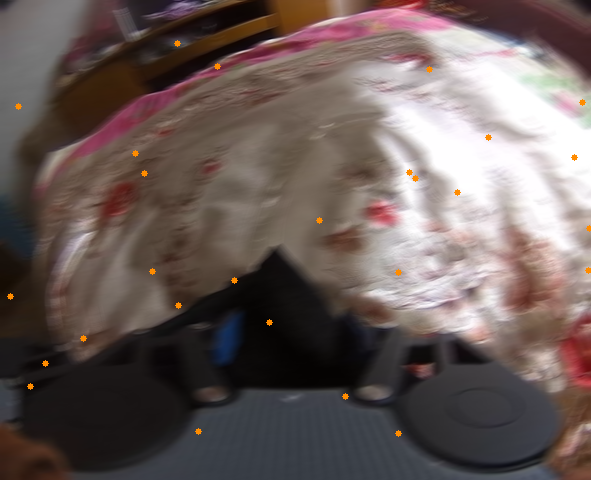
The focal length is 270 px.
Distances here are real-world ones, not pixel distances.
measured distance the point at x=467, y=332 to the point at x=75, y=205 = 55 centimetres
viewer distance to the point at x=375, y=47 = 49 centimetres
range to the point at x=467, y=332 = 18 centimetres
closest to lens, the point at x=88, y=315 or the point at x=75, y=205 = the point at x=88, y=315
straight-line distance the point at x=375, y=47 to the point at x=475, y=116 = 34 centimetres
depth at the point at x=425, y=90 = 34 centimetres
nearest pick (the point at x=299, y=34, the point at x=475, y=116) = the point at x=475, y=116
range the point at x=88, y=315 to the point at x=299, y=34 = 83 centimetres
